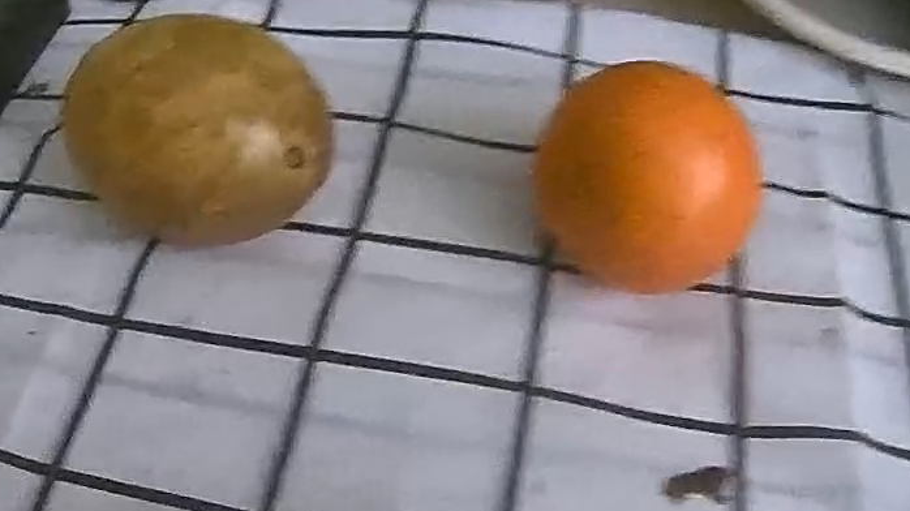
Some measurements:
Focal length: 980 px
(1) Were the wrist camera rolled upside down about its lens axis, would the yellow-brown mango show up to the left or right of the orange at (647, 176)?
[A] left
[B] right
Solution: [B]
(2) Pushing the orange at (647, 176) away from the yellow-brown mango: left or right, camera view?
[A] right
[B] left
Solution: [A]
